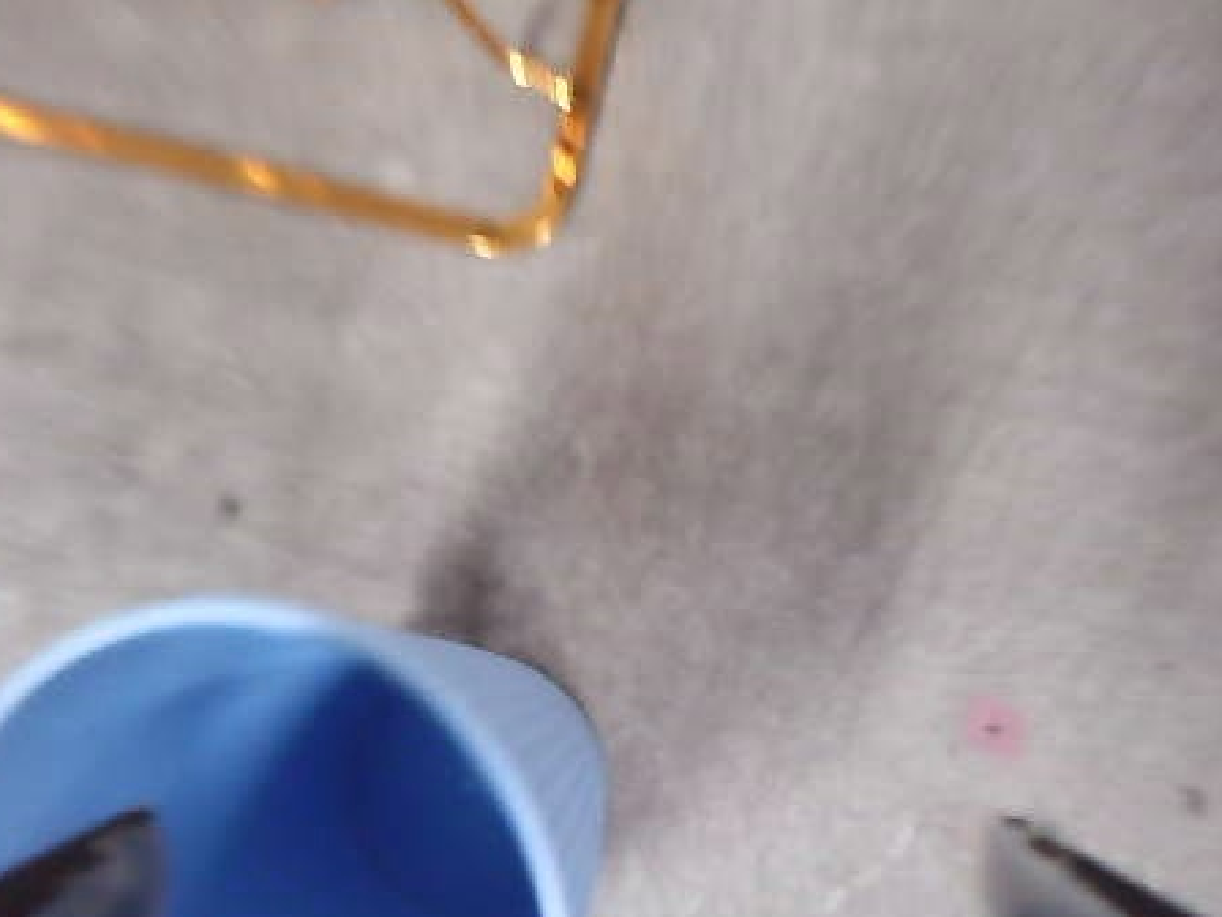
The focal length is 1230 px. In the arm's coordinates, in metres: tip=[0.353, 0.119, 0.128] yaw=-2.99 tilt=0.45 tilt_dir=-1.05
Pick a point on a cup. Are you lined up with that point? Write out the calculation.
Cup: pixel (377, 801)
Spot straight below the gripper: (685, 761)
Error right in the picture ≈ -0.062 m
Error up in the picture ≈ -0.010 m
Picture right, in the arm's axes = (cos(yaw), sin(yaw)) = (cos(-2.99), sin(-2.99)) = (-0.989, -0.151)
Picture up, in the arm's axes = (-sin(yaw), cos(yaw)) = (0.151, -0.989)
Move = error right × picture right + error up × picture up = -0.062 × (-0.989, -0.151) + (-0.010) × (0.151, -0.989) = (0.060, 0.019) m
Target = tip + move = (0.353, 0.119) + (0.060, 0.019) = (0.413, 0.138) m
Distance to move = √(0.060² + 0.019²) = 0.063 m
Lined up (within 0.02 m)? 0.063 ≥ 0.02, so no
